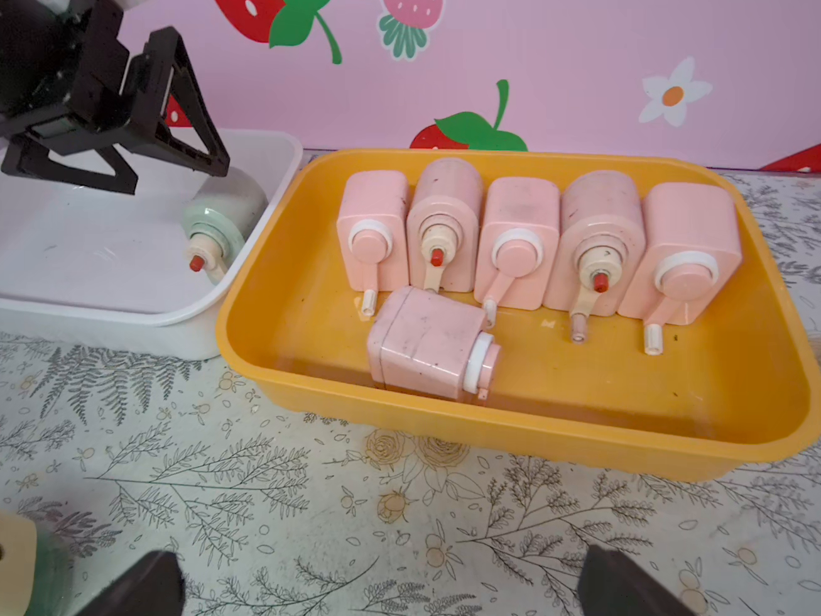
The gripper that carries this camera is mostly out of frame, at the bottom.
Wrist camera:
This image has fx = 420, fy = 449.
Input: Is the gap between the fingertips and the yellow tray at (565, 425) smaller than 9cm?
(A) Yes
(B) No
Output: (B) No
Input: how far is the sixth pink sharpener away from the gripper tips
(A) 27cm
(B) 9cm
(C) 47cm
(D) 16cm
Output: (D) 16cm
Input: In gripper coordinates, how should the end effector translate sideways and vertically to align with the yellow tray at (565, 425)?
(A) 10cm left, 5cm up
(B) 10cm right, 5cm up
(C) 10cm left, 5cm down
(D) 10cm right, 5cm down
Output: (D) 10cm right, 5cm down
